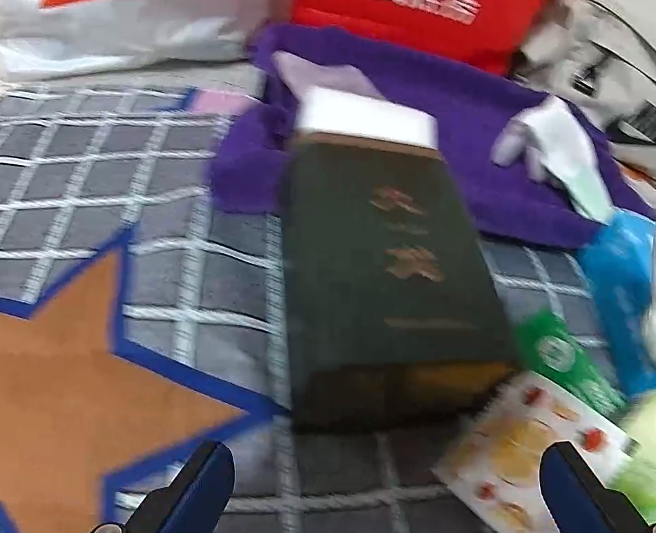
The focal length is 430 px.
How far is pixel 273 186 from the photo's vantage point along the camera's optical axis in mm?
218

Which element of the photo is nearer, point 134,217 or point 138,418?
point 138,418

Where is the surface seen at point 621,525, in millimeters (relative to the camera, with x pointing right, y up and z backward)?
(57, -50, -57)

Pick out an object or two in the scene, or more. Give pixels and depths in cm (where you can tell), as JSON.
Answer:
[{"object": "dark green box", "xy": [388, 278], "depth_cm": 14.0}, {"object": "orange-printed sachet", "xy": [526, 451]}]

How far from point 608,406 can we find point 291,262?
0.161 metres

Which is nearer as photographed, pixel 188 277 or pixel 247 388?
pixel 247 388

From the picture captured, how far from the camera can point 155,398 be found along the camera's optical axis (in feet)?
0.511

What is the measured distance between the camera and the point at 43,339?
0.158m

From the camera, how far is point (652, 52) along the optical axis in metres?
0.346

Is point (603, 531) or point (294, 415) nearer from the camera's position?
point (603, 531)

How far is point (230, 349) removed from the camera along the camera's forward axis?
174mm

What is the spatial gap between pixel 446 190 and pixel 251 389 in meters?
0.119

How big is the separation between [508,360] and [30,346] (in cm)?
19.8

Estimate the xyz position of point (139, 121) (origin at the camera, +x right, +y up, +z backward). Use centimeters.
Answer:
(-13.3, 10.4, -26.5)

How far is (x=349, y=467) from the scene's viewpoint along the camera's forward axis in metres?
0.155

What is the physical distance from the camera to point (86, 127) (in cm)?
25.3

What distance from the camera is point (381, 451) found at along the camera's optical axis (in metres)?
0.162

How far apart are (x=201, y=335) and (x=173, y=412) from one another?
0.115ft
